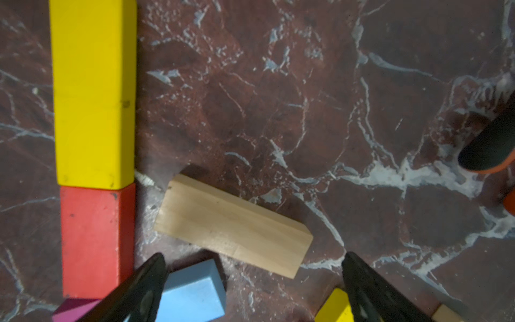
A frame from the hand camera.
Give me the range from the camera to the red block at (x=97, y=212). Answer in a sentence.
From the viewpoint of this photo, the red block at (x=97, y=212) is 0.094 m away.
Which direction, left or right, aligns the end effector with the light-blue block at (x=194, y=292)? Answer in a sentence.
For alignment with the light-blue block at (x=194, y=292), the direction of travel is left.
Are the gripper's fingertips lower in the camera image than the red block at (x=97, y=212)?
Yes.
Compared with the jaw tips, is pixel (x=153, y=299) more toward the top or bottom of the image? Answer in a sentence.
Pixel (x=153, y=299) is nearer the bottom of the image than the jaw tips.
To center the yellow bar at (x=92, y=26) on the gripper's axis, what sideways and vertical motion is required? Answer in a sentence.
The in-plane displacement between the gripper axis and the yellow bar at (x=92, y=26) amounts to 0.073 m left and 0.101 m up.
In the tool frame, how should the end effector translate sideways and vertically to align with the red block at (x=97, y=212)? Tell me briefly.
You'd move 0.082 m left and 0.022 m up.
